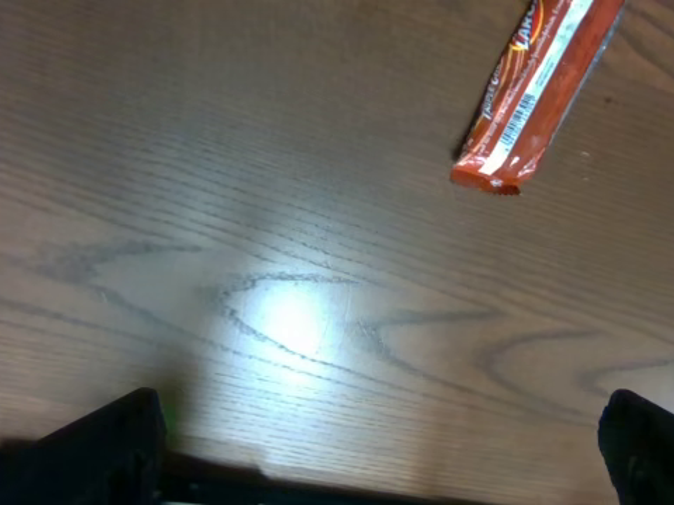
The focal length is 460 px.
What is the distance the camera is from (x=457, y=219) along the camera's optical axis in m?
0.307

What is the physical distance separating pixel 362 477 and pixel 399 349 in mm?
137

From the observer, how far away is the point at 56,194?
29.7 centimetres

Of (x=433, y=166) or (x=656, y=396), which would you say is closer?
(x=433, y=166)

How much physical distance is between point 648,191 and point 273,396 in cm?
31.6

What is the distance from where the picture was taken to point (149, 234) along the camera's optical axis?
30.9 centimetres

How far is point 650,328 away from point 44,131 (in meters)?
0.450

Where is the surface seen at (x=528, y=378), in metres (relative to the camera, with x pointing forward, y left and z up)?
(0.362, -0.159, -0.104)

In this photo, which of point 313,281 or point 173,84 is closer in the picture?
point 173,84

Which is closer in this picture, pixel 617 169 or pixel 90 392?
pixel 617 169

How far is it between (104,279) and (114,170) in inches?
3.03

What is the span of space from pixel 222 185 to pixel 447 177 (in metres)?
0.145

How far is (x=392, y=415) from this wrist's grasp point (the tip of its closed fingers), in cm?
29.9

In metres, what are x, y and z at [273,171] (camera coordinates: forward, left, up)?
(0.293, 0.039, 0.051)

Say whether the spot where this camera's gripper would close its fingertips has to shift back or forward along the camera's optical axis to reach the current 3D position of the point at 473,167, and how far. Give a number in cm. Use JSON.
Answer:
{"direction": "forward", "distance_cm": 18.1}

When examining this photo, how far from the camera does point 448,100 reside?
27.7cm

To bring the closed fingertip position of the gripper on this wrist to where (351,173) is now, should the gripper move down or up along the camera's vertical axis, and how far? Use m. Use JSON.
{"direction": "up", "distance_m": 0.085}

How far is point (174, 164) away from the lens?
29.1 cm

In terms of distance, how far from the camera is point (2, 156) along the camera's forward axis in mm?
287

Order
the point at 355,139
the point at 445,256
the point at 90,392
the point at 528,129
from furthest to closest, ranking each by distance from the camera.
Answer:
the point at 90,392 > the point at 445,256 > the point at 355,139 > the point at 528,129

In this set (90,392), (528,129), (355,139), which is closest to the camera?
(528,129)

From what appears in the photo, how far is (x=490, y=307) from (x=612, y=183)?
0.404 feet

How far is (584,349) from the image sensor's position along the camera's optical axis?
0.352 meters

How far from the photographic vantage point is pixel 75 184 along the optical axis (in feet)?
0.968

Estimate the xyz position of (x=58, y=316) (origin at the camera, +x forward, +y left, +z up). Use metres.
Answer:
(0.331, 0.190, -0.044)

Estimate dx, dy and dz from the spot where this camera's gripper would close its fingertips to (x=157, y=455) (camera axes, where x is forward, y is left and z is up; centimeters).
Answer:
(0.6, 4.6, -0.9)

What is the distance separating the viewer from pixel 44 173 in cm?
29.2
